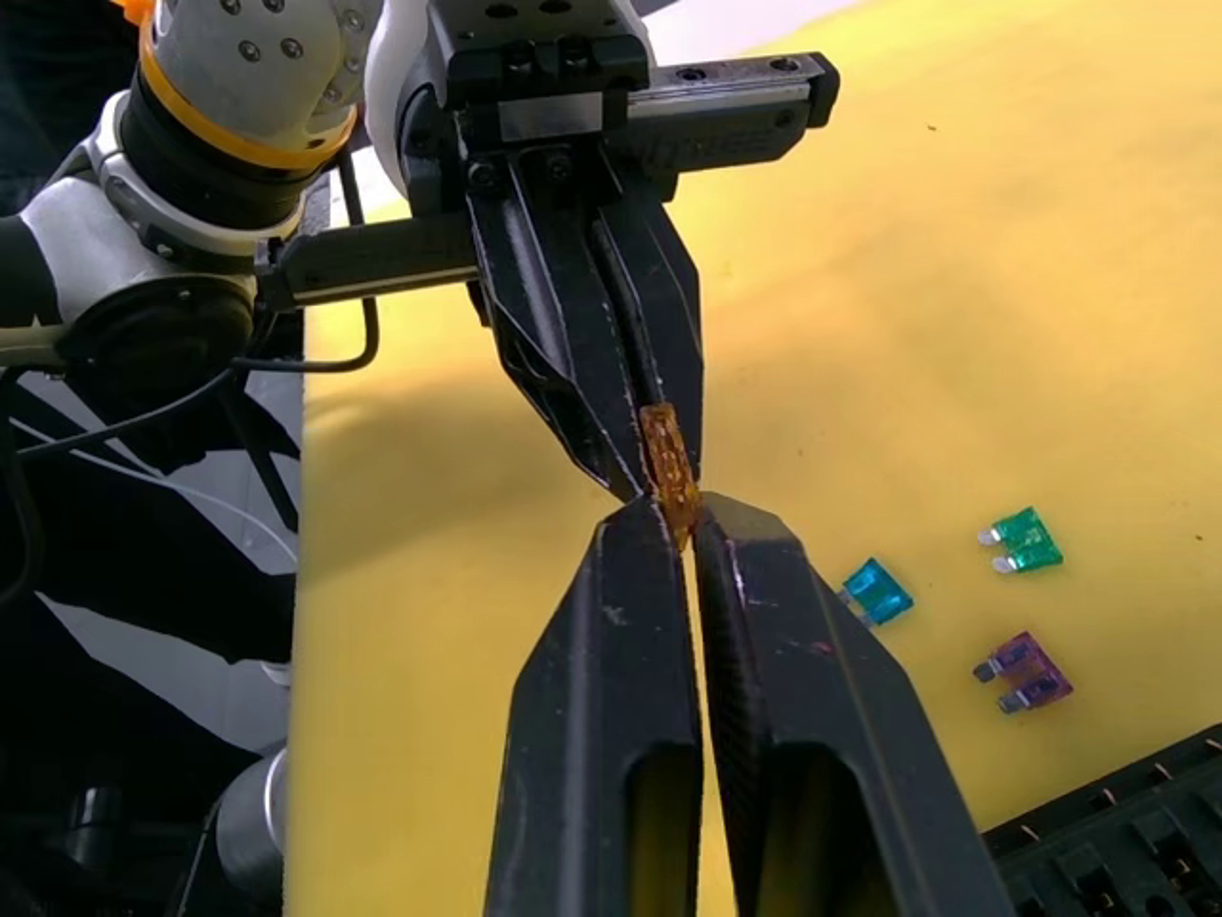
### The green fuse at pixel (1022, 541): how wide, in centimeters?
Close to 1.7 cm.

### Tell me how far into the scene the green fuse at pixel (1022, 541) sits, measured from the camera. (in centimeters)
About 22.1 cm.

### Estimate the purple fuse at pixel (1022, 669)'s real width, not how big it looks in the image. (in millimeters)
Somewhere near 17 mm.

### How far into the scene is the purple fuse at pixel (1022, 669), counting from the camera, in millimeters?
Roughly 199 mm from the viewpoint.

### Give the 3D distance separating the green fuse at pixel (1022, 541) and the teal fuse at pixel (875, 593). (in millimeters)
I'd say 46 mm.

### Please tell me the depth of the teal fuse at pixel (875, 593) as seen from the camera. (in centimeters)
The depth is 22.0 cm.

